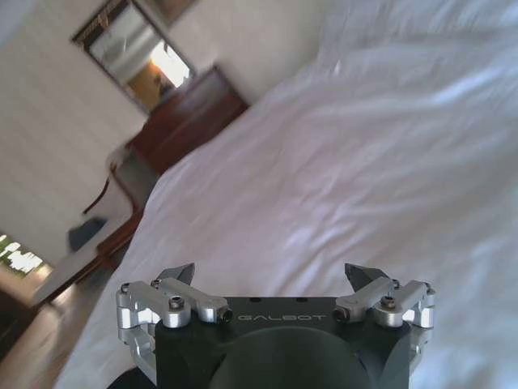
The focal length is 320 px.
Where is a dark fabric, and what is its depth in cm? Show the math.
Position in the image: (79, 235)
Opposite edges: (69, 244), (100, 218)
Size in the image = sqrt((100 - 69)^2 + (244 - 218)^2) = 40 px
Physical size: about 42.2 cm
Distance from the camera = focal length * physical size / size in the image = 320 * 42.2 / 40 = 337.6 cm
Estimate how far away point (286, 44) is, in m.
3.133
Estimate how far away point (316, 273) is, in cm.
41.7
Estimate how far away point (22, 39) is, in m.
2.936
